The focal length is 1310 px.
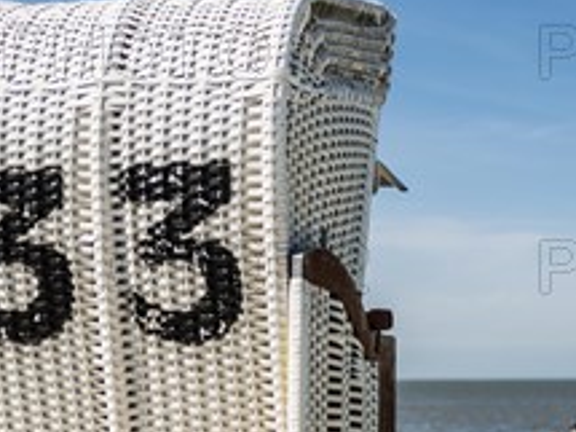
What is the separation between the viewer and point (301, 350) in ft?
12.1

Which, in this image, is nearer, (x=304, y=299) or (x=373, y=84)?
(x=304, y=299)

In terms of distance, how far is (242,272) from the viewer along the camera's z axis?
12.4 feet

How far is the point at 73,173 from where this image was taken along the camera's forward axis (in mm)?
3914

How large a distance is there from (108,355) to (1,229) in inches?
19.9

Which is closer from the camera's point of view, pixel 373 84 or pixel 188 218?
pixel 188 218

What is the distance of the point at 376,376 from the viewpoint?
13.9 ft

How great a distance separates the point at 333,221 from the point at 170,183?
2.11 ft

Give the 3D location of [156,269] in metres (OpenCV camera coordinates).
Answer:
(-0.39, 0.16, 3.84)

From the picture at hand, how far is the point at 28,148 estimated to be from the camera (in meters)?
3.95

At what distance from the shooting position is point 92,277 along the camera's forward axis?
154 inches

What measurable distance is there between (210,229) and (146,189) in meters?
0.23

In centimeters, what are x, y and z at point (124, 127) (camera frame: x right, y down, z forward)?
(-48, -26, 389)

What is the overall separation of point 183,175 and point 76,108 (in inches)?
16.1

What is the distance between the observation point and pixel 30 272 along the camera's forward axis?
3956mm

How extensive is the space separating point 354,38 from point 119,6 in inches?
30.3

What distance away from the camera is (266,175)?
12.2 ft

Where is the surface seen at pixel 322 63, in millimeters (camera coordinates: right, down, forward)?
(107, -471, 4132)

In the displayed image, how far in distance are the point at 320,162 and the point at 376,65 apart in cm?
54

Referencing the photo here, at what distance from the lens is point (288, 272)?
3760 millimetres
